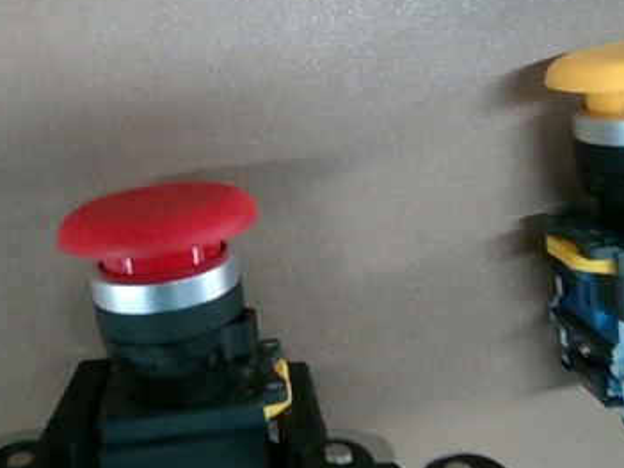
the red-capped button seen at <150, 232> tip-to-tip length: 3.9 cm
